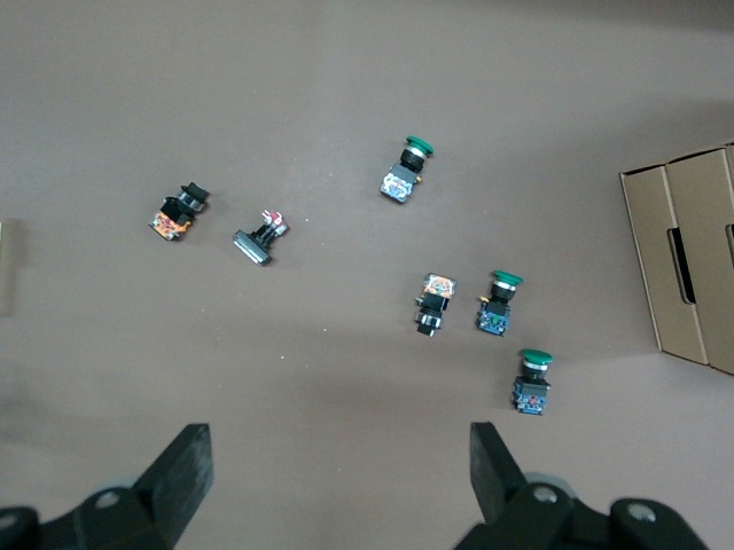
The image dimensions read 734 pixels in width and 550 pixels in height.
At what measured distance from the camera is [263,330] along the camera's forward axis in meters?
0.590

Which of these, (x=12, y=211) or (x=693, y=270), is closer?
(x=693, y=270)

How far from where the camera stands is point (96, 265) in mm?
586

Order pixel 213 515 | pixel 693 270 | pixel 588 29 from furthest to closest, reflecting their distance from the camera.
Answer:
pixel 213 515 > pixel 588 29 > pixel 693 270

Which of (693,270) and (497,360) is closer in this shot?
(693,270)

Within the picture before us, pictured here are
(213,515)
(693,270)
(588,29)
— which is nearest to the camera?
(693,270)

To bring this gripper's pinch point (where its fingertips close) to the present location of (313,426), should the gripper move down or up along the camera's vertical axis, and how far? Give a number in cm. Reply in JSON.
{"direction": "down", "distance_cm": 14.3}

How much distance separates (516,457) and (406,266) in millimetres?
300

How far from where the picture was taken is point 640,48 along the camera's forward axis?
22.37 inches

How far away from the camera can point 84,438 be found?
0.600 metres

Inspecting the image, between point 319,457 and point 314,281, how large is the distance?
0.240m

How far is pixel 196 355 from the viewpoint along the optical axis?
59.2cm

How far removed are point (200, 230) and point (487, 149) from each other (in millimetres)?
391

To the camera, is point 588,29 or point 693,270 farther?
point 588,29

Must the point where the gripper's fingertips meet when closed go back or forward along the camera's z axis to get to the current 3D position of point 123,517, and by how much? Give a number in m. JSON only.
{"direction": "back", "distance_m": 0.064}

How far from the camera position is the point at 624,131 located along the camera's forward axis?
574 mm

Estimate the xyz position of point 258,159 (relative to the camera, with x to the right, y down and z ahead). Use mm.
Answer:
(-145, -153, 578)

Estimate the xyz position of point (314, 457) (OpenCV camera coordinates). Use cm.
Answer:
(-7.4, 24.5, 59.9)

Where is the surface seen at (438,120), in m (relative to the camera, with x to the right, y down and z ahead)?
(0.089, -0.203, 0.574)

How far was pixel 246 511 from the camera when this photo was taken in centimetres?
60.4

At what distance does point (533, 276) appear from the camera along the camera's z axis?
584 mm

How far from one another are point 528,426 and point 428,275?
246 millimetres

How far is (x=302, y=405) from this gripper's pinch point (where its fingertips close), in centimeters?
45.3

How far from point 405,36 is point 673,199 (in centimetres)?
37.8

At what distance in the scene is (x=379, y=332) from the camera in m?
0.589

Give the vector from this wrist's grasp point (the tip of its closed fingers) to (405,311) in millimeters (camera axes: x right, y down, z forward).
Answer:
(58, -15, 424)

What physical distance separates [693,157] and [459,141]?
0.836ft
